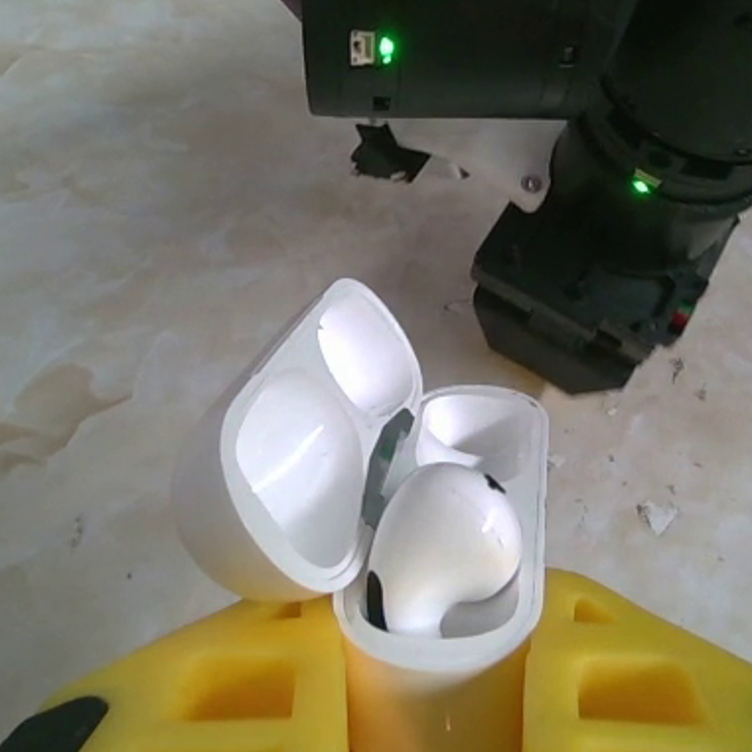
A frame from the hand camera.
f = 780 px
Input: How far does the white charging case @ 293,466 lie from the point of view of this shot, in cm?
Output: 7.8
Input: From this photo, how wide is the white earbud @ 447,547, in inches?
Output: 0.6
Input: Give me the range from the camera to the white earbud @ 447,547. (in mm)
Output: 74
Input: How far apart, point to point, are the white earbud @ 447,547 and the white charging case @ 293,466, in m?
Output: 0.018
